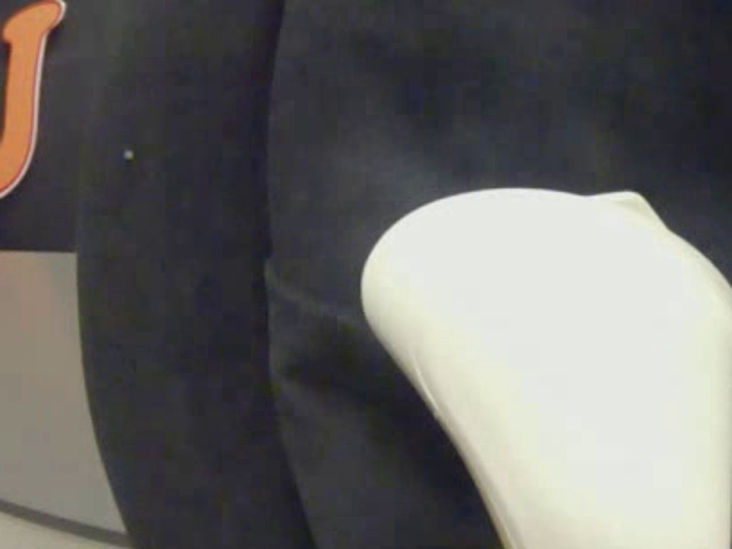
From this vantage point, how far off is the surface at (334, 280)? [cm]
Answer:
The surface at (334, 280) sits 16.3 cm from the camera.
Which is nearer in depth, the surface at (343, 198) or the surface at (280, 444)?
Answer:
Depth-wise, of the surface at (343, 198) and the surface at (280, 444), the nearer is the surface at (343, 198).
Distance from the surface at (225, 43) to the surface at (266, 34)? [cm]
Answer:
The segment joining the surface at (266, 34) and the surface at (225, 43) has a length of 1.3 cm.
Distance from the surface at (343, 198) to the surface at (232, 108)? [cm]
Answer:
Measured point to point, the surface at (232, 108) and the surface at (343, 198) are 4.9 cm apart.
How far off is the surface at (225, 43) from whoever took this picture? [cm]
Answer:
In camera coordinates, the surface at (225, 43) has a depth of 16.1 cm.
